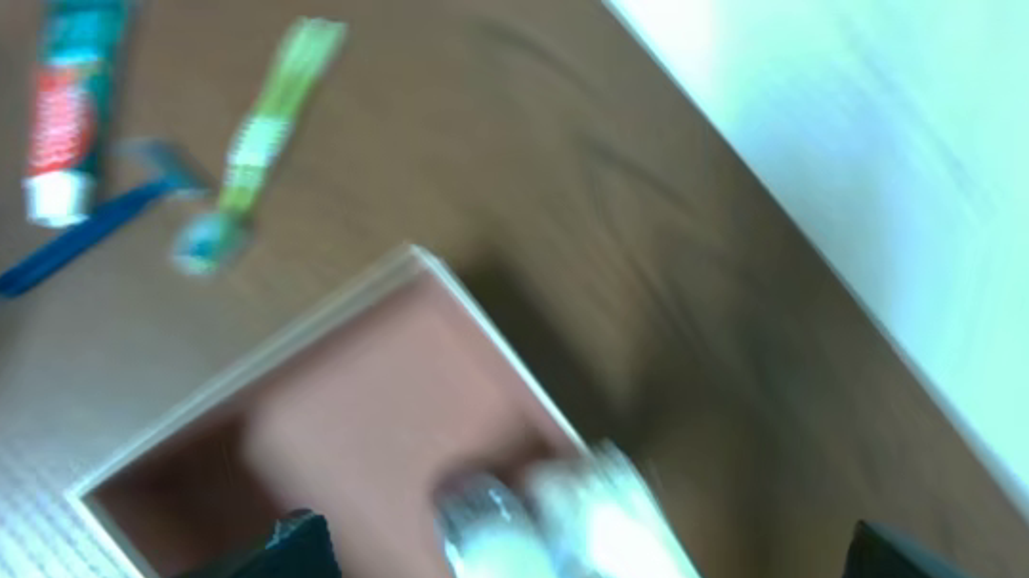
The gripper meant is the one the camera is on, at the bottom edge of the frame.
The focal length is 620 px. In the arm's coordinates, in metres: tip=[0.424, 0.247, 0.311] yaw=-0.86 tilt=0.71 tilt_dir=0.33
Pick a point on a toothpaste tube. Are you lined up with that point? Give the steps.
Toothpaste tube: at (54, 187)
Going straight down, the gripper lands at: (426, 498)
Error right in the image ~ -0.213 m
Error up in the image ~ 0.166 m
Image right, in the arm's axes = (cos(yaw), sin(yaw)) = (cos(-0.86), sin(-0.86)) = (0.652, -0.758)
Image up, in the arm's axes = (-sin(yaw), cos(yaw)) = (0.758, 0.652)
Move = error right * image right + error up * image up = -0.213 * (0.652, -0.758) + 0.166 * (0.758, 0.652) = (-0.013, 0.270) m
Goal = tip + move = (0.424, 0.247) + (-0.013, 0.270) = (0.411, 0.517) m
Length of the move = sqrt((-0.013)**2 + 0.270**2) = 0.270 m
Lined up (within 0.02 m)? 0.270 >= 0.02, so no
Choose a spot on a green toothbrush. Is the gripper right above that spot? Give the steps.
Green toothbrush: at (214, 235)
Going straight down, the gripper lands at: (426, 498)
Error right in the image ~ -0.137 m
Error up in the image ~ 0.155 m
Image right, in the arm's axes = (cos(yaw), sin(yaw)) = (cos(-0.86), sin(-0.86)) = (0.652, -0.758)
Image up, in the arm's axes = (-sin(yaw), cos(yaw)) = (0.758, 0.652)
Move = error right * image right + error up * image up = -0.137 * (0.652, -0.758) + 0.155 * (0.758, 0.652) = (0.028, 0.205) m
Goal = tip + move = (0.424, 0.247) + (0.028, 0.205) = (0.452, 0.452) m
Length of the move = sqrt(0.028**2 + 0.205**2) = 0.207 m
Lined up (within 0.02 m)? 0.207 >= 0.02, so no
